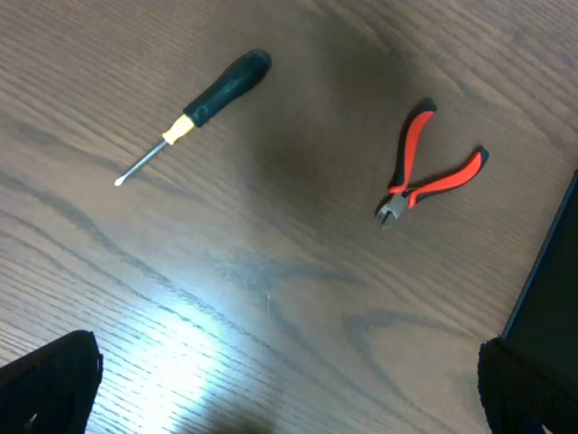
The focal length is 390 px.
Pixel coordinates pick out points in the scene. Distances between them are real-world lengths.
The vector from the spot at pixel (564, 183) to the spot at pixel (194, 222) has a length of 31.7 cm.
The photo places the spot at pixel (564, 183) at a depth of 33.7 cm.
The estimated depth of the spot at pixel (407, 37) from the camera is 32.9 cm.
